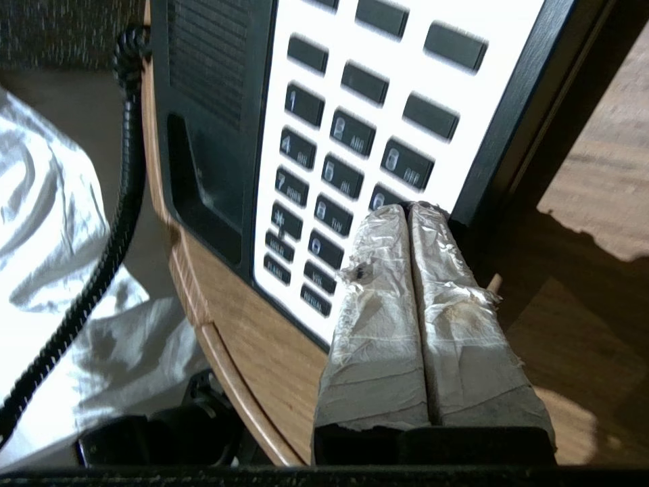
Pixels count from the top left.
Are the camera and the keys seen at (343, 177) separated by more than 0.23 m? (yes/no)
no
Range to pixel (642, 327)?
About 0.117 m from the camera.
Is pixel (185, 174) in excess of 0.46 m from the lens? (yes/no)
no
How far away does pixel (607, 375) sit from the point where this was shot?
About 0.128 m from the camera.
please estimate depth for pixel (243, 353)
Somewhere near 0.268 m.
